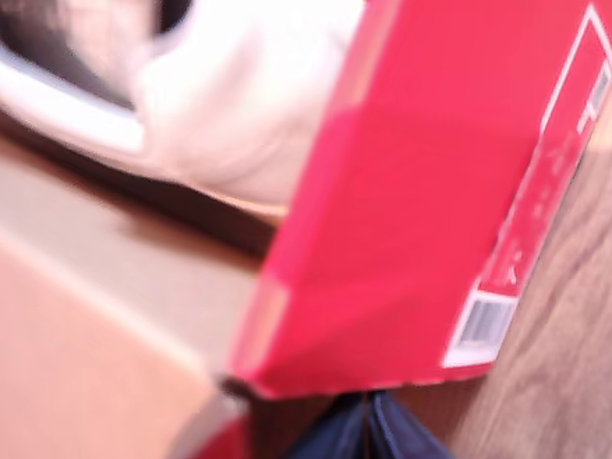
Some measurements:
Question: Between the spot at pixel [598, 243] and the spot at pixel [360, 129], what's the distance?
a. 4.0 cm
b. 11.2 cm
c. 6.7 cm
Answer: b. 11.2 cm

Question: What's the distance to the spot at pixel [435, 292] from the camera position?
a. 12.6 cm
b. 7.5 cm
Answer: a. 12.6 cm

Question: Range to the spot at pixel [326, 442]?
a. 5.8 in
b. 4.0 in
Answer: b. 4.0 in

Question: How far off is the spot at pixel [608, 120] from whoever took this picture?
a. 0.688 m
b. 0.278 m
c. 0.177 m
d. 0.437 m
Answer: c. 0.177 m

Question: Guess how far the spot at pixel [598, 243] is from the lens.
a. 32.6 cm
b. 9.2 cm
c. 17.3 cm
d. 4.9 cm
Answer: c. 17.3 cm

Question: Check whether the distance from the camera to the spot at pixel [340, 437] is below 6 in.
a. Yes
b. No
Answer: a. Yes

